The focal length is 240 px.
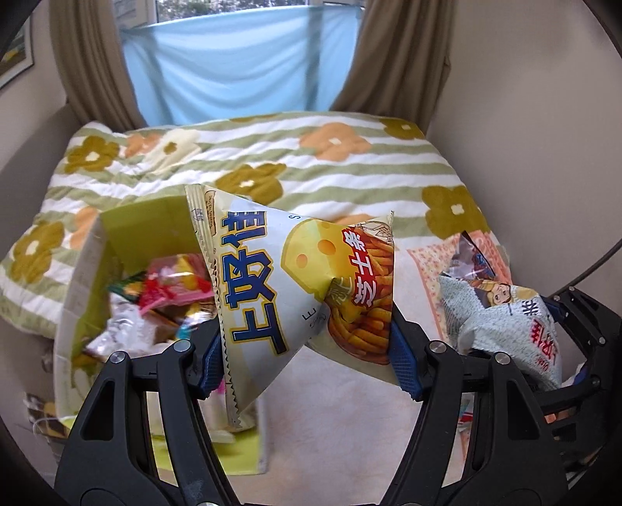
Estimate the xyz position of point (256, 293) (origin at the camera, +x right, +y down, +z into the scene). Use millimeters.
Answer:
(-20, 20, 85)

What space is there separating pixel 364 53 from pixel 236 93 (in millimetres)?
788

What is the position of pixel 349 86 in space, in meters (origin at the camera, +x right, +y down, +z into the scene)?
(0.228, -0.924, 1.229)

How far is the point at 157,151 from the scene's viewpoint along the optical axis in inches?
38.61

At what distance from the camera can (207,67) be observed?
41.23 inches

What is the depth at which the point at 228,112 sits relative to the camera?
50.53 inches

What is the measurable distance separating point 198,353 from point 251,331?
2.2cm

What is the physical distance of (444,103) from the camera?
110.8cm

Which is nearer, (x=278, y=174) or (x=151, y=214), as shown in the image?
(x=151, y=214)

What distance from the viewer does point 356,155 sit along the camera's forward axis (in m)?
1.03

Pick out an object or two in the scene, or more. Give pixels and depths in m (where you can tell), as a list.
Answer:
- pale sheet [342,408]: 0.268 m
- bed [350,164]: 0.985 m
- open yellow-green box [89,280]
- pale blue cloth [241,65]: 1.089 m

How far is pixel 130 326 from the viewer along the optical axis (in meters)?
0.25

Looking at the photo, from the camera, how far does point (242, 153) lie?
3.374 feet

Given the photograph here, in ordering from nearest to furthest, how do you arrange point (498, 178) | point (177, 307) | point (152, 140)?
point (177, 307), point (498, 178), point (152, 140)

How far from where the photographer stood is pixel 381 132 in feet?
3.87

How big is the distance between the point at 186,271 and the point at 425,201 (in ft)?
2.80

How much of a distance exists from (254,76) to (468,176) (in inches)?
51.69
